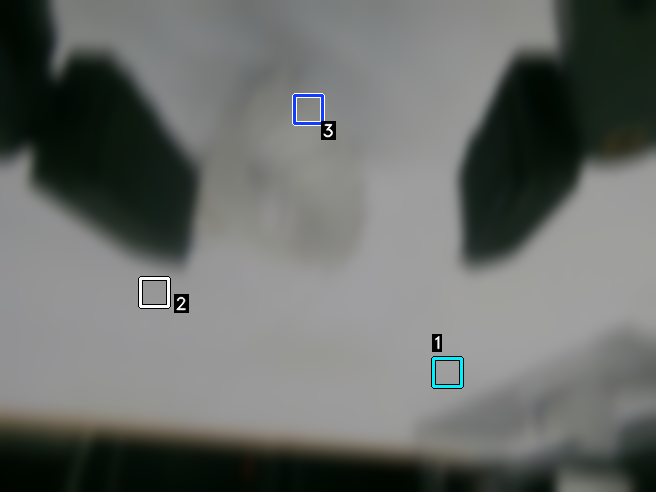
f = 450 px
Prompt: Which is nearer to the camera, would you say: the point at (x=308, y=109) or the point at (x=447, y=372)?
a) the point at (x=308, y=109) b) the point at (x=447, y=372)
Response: a)

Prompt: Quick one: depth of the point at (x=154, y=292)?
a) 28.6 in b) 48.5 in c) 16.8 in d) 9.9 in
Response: d)

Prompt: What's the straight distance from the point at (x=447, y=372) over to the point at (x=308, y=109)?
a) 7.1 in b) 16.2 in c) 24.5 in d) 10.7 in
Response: d)

